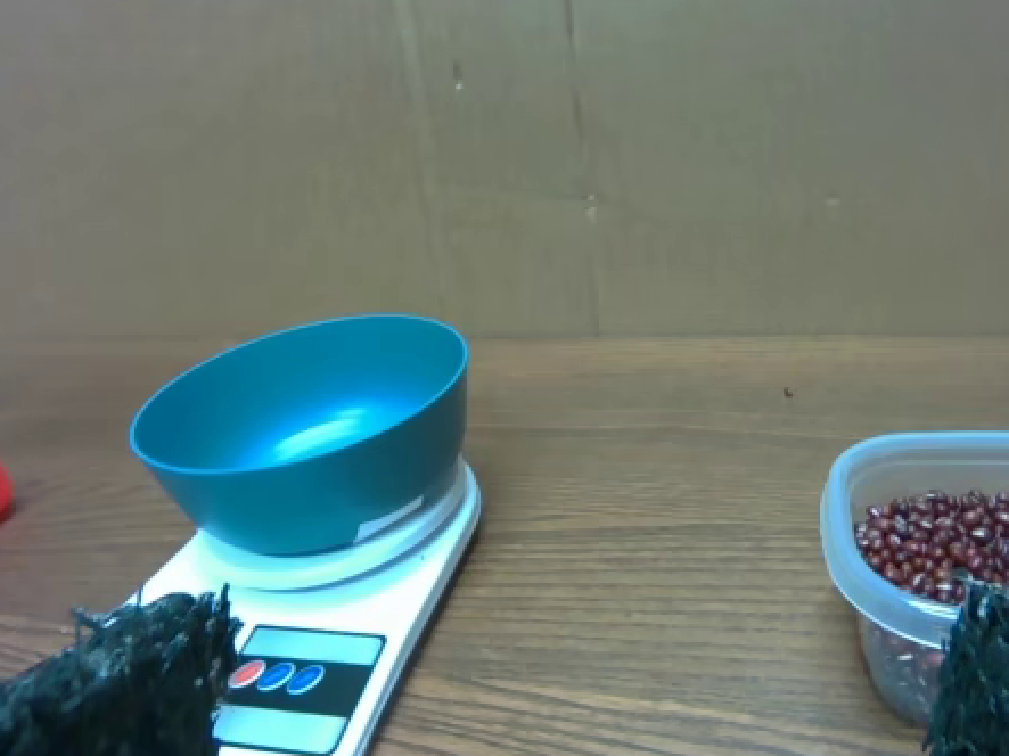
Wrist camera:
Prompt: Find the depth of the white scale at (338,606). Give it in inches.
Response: 13.4in

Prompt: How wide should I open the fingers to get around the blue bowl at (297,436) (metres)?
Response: 0.139m

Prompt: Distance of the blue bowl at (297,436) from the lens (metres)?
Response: 0.441m

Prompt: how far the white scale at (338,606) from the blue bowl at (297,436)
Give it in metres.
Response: 0.135m

